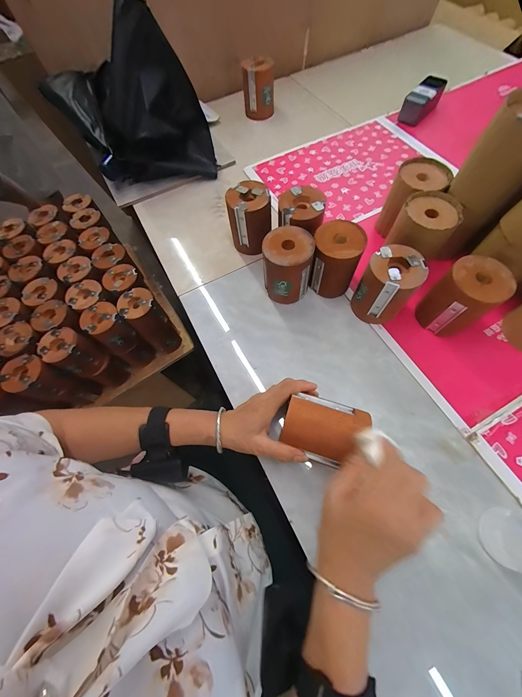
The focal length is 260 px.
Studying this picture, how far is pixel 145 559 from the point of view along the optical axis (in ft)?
0.586

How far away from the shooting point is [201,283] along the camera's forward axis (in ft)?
1.635

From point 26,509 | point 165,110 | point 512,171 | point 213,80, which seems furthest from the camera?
point 213,80

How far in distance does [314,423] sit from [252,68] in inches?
33.17

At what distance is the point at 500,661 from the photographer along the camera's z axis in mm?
277

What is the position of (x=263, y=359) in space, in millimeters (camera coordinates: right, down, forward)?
(5, 18, 426)

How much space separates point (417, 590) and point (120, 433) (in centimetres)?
40.0

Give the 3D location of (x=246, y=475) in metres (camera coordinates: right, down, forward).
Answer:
(-0.032, 0.290, 0.588)

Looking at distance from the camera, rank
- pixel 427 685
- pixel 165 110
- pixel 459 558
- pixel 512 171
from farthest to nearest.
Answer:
1. pixel 165 110
2. pixel 512 171
3. pixel 459 558
4. pixel 427 685

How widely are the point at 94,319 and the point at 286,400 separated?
18.25 inches

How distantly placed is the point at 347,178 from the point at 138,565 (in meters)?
0.748

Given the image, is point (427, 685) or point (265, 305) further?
point (265, 305)

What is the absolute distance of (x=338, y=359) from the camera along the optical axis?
16.81 inches

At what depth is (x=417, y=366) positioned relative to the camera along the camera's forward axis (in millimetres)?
412

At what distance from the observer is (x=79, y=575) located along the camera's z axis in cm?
15.7

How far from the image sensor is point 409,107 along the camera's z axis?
0.657 metres

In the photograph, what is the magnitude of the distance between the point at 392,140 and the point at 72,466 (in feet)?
2.985

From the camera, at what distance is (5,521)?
16.8 cm

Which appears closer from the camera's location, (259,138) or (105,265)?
(105,265)

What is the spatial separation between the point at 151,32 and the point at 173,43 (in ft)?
0.815

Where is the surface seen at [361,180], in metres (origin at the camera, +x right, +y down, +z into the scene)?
(0.233, -0.389, 0.594)

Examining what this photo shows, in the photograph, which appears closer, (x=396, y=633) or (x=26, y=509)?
(x=26, y=509)

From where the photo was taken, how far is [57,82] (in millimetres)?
540
